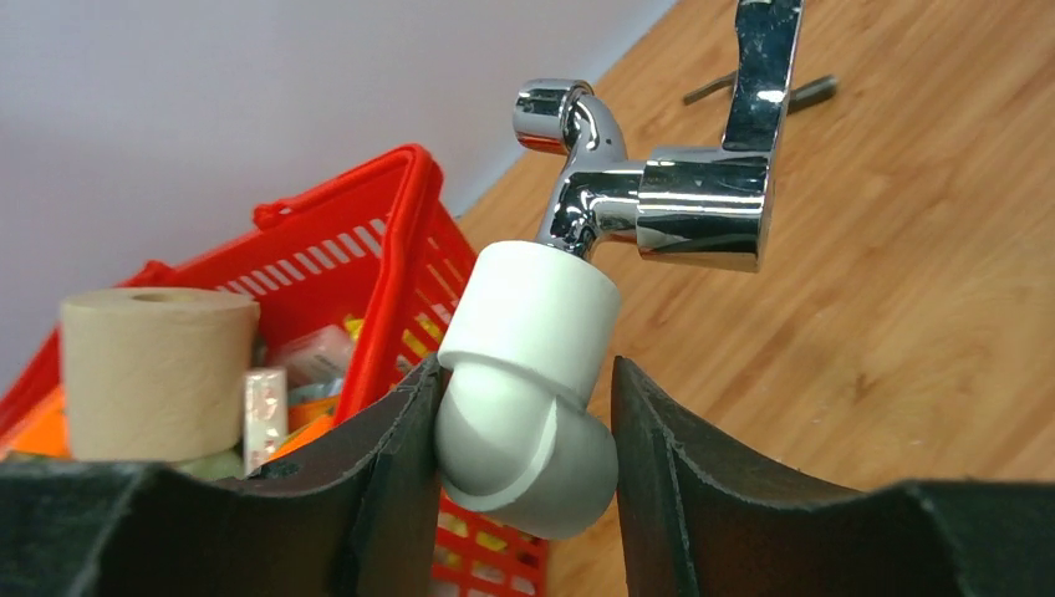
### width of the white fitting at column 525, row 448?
0.032m

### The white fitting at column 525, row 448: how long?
0.065m

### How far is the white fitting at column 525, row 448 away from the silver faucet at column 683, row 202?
0.066m

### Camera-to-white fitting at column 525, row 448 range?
0.112m

